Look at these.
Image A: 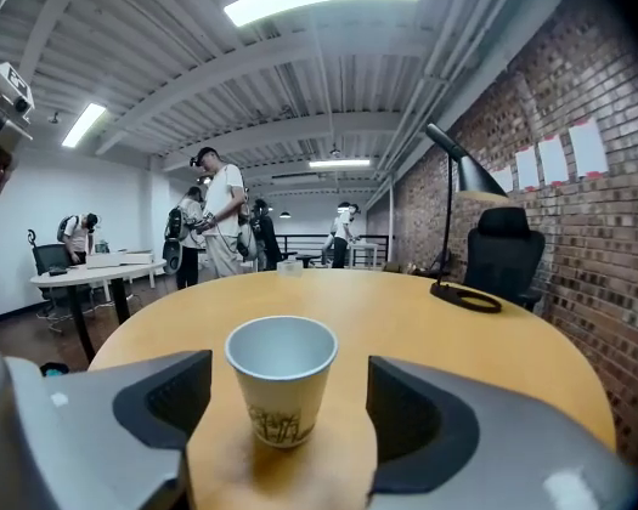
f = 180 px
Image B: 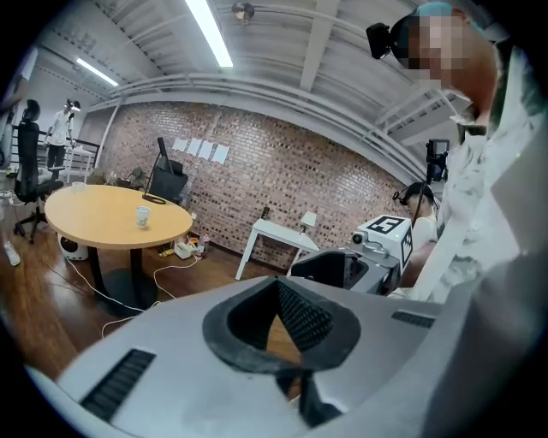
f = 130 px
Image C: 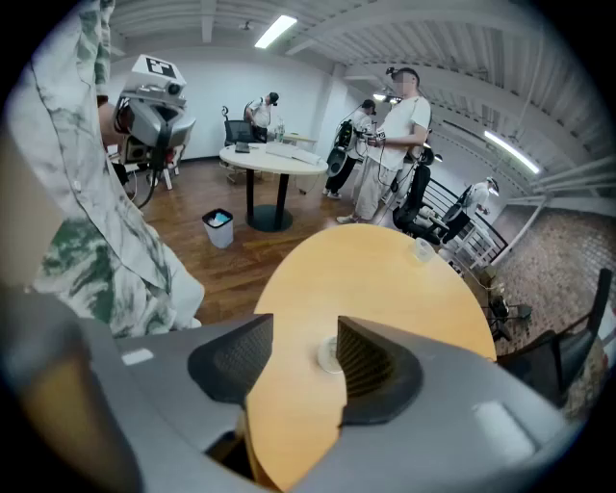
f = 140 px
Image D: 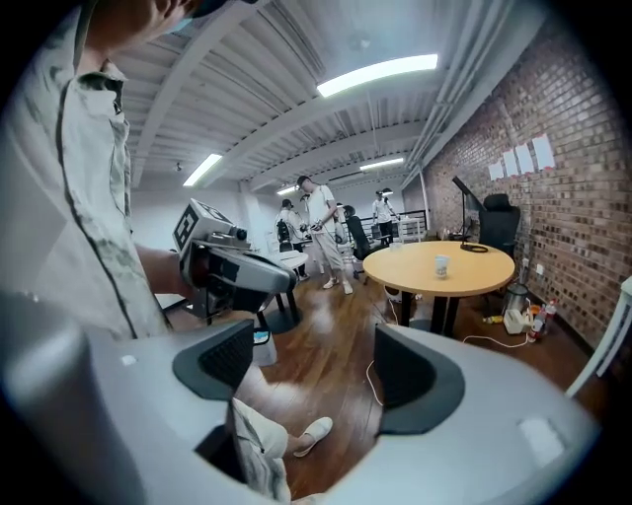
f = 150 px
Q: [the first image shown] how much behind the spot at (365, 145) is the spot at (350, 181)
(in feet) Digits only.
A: 3.9
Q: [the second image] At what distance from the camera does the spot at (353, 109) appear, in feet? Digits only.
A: 4.3
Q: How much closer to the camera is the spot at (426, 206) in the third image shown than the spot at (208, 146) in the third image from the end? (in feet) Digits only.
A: 1.0
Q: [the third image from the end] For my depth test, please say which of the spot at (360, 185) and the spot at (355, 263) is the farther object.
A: spot at (360, 185)
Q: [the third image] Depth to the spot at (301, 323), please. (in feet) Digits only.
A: 0.9
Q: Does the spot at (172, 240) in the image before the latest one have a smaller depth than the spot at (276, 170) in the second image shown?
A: yep
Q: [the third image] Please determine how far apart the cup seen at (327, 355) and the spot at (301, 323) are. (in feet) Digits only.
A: 0.3
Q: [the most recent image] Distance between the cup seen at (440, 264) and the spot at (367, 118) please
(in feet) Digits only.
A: 10.3
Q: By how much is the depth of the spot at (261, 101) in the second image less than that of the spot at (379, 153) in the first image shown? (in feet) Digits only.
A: 7.6
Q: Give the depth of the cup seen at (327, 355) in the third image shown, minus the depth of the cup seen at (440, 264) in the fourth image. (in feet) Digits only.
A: -1.1
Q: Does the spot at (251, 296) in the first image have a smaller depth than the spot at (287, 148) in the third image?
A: yep
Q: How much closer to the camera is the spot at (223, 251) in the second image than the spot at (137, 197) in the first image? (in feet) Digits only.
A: 2.2
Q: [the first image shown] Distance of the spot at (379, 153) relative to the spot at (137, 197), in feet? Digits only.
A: 18.1
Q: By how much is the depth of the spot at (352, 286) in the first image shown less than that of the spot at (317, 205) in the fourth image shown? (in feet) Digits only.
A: 5.1
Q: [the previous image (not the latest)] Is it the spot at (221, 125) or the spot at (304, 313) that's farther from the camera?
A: spot at (221, 125)
